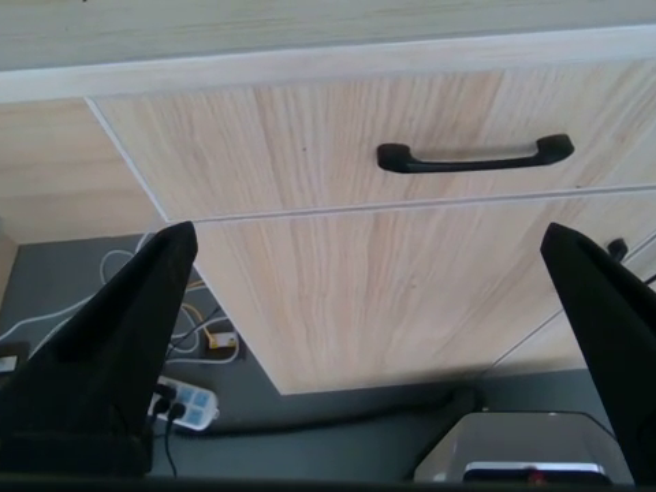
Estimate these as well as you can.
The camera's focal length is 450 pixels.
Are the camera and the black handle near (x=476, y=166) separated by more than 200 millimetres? Yep.
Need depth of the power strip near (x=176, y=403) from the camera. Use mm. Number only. 951
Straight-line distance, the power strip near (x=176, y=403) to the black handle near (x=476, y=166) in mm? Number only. 867
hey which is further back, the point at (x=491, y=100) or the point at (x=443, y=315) point at (x=443, y=315)
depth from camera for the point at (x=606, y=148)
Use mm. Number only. 307
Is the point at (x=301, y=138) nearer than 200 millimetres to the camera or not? Nope.
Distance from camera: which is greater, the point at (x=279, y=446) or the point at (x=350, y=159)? point at (x=279, y=446)
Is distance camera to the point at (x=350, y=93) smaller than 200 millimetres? Nope.
